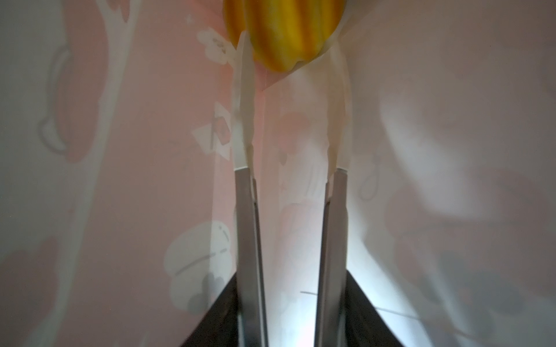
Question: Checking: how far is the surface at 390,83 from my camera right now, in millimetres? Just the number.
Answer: 121

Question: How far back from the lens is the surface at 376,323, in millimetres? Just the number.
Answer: 66

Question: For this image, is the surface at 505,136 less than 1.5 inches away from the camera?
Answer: no

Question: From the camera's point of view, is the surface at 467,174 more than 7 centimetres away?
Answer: yes

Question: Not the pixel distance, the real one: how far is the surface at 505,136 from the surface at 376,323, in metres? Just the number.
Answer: 0.096

